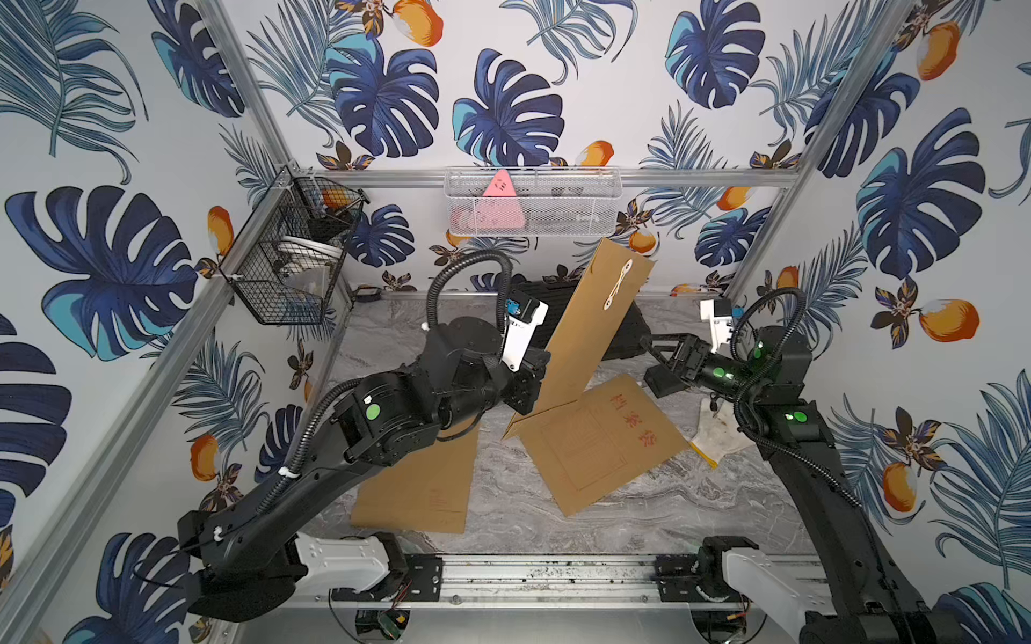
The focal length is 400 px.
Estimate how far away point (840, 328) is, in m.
0.84
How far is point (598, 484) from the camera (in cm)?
88.2
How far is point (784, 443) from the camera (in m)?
0.50
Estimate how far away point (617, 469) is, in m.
0.90
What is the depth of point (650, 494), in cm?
87.1
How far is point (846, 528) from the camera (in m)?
0.43
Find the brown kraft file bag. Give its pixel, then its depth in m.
(431, 494), 0.861 m
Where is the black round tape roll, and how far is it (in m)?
(364, 293), 1.220 m
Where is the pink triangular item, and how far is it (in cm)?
(500, 196), 91.5 cm
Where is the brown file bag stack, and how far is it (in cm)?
(583, 448), 93.6 cm
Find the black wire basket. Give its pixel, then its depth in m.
(313, 221), 0.992 m
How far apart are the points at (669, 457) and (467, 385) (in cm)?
68.9
